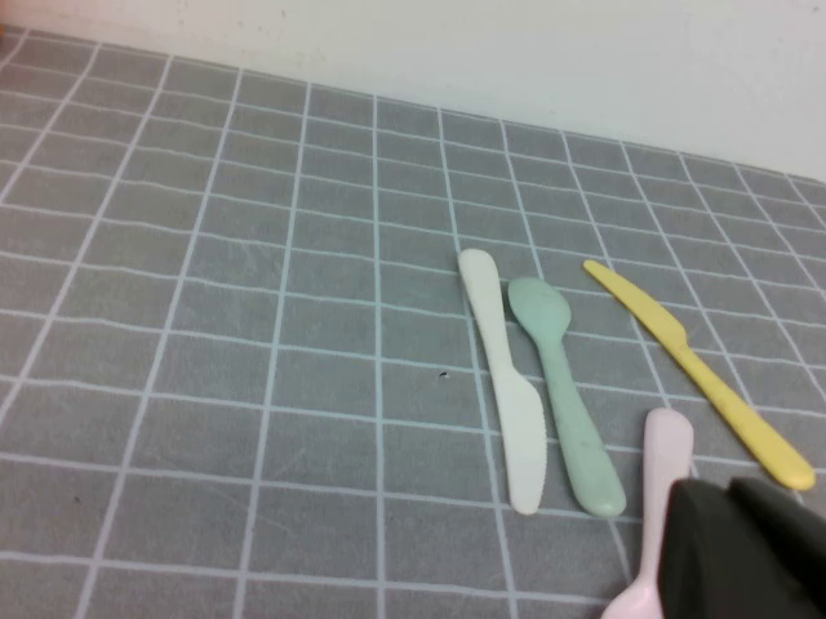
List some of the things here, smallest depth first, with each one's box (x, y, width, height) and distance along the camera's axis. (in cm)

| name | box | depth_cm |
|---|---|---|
| green plastic spoon | [509, 277, 117, 240] | 34.8 |
| white plastic knife | [458, 249, 89, 266] | 37.6 |
| pink plastic utensil | [601, 408, 92, 211] | 37.6 |
| yellow plastic knife | [583, 260, 233, 230] | 38.7 |

